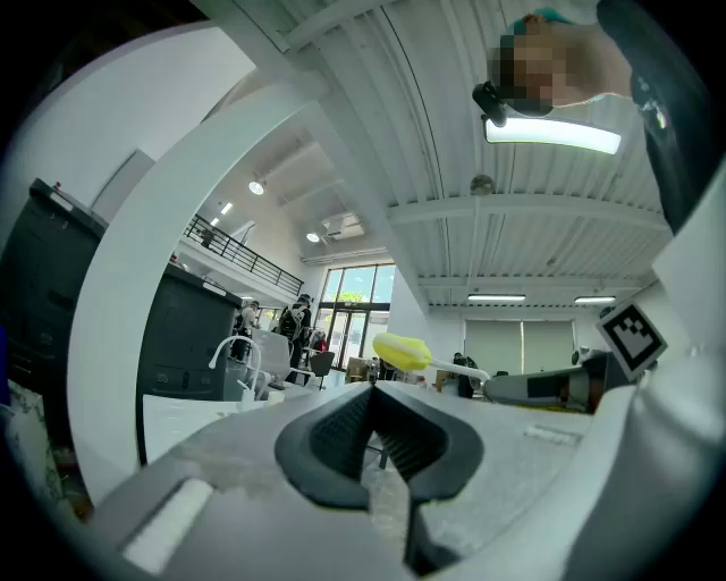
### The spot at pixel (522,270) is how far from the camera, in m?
Somewhere near 2.429 meters.

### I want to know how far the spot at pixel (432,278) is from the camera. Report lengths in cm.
The camera is 337.7 centimeters from the spot at pixel (432,278).

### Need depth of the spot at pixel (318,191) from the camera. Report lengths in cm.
Close to 475.9 centimeters.

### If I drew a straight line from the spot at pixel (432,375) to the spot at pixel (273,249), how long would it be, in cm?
Around 683.5 centimeters, point to point.

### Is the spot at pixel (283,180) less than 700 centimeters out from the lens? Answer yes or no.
yes

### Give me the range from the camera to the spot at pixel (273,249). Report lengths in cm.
591.4 centimeters.

